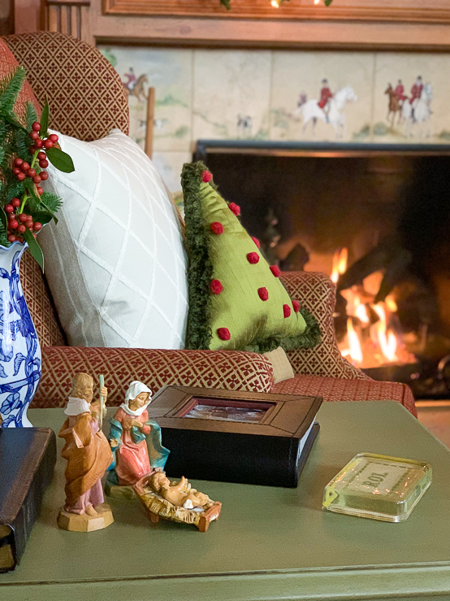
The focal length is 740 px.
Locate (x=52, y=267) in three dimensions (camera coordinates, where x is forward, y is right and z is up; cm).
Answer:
(126, -29, 6)

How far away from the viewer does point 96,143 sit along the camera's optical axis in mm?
1453

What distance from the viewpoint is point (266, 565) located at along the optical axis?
0.62 metres

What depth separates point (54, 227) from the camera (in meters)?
1.24

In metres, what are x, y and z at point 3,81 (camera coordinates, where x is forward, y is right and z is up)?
(0.86, -0.26, 0.25)

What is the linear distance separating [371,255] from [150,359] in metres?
1.74

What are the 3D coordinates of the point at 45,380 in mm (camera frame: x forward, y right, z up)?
(1075, -258, -115)

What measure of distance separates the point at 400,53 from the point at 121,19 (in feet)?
3.10

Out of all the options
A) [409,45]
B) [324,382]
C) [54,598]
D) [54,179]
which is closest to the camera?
[54,598]

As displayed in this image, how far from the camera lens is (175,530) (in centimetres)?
69

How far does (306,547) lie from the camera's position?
652 millimetres

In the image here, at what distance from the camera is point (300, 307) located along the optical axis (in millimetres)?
1617

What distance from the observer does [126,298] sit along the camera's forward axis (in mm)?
1267

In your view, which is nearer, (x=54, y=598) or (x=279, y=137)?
(x=54, y=598)

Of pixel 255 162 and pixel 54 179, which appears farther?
pixel 255 162

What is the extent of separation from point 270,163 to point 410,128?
506mm

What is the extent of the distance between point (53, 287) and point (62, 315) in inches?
2.1

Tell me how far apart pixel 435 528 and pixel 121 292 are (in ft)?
2.35

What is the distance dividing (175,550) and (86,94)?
122cm

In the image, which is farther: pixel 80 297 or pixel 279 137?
pixel 279 137

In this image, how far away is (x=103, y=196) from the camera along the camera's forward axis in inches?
50.1

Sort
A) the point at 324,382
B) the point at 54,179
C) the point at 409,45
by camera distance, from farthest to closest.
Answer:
the point at 409,45 → the point at 324,382 → the point at 54,179

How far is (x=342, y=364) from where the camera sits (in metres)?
1.73
